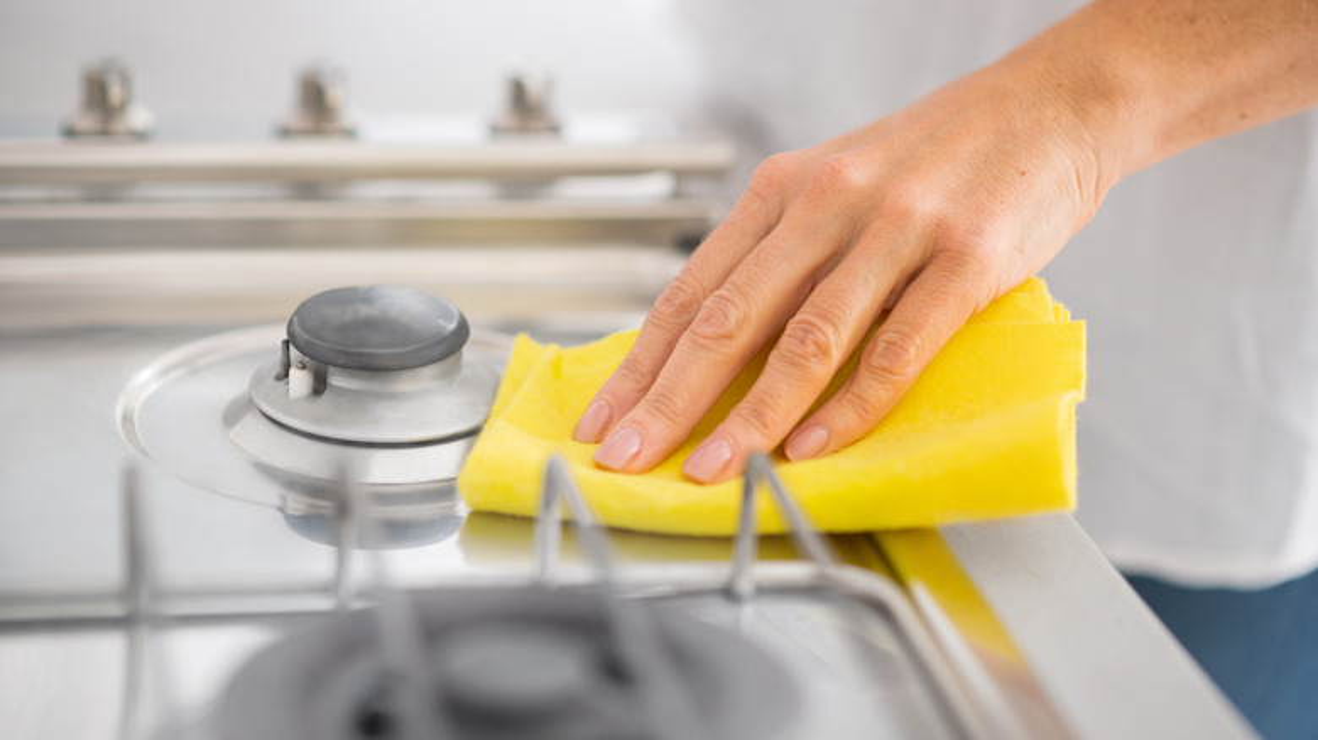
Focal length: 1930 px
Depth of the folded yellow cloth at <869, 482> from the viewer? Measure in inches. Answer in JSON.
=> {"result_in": 21.5}
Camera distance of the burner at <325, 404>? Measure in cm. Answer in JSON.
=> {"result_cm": 59.7}
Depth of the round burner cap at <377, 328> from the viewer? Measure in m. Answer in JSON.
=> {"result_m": 0.600}
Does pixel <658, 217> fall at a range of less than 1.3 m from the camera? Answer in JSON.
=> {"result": true}
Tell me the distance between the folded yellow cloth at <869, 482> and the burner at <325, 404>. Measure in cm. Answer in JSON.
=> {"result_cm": 17.2}
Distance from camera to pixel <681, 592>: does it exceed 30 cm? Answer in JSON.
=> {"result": true}
